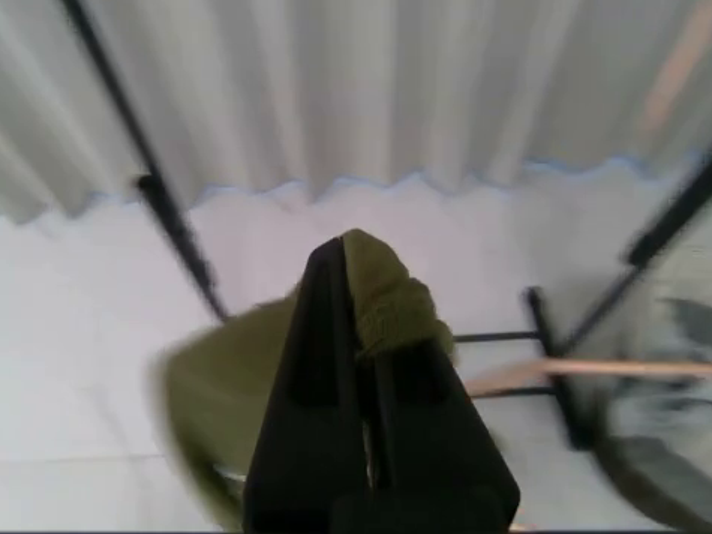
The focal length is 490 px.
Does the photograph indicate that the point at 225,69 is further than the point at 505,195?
No

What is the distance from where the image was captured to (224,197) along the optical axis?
1507mm

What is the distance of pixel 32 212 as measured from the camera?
4.762ft

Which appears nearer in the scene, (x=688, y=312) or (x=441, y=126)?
(x=688, y=312)

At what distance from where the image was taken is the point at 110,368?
3.990 feet

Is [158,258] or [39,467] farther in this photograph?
[158,258]

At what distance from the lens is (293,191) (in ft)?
4.97

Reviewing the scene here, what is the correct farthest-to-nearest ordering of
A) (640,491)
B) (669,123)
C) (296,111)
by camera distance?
(669,123)
(296,111)
(640,491)

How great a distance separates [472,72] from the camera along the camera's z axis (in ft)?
3.81

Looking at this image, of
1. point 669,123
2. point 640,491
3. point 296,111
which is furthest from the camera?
point 669,123

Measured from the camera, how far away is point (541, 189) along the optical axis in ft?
4.97

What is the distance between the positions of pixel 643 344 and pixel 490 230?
2.193ft

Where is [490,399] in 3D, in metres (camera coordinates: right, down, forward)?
(0.314, 0.313, 1.171)

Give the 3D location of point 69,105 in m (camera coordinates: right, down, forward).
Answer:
(-0.727, -0.412, 1.154)

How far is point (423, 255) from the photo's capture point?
1397 millimetres

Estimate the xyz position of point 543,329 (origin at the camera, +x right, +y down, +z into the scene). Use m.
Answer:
(0.461, 0.155, 1.247)

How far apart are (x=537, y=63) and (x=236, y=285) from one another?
3.093 ft

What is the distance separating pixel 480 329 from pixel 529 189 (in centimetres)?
50.3

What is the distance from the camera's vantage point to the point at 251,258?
139.2 centimetres

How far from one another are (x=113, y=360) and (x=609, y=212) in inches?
57.36

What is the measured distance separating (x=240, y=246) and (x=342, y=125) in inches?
17.98

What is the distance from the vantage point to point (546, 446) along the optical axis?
1133mm

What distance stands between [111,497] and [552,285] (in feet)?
4.00
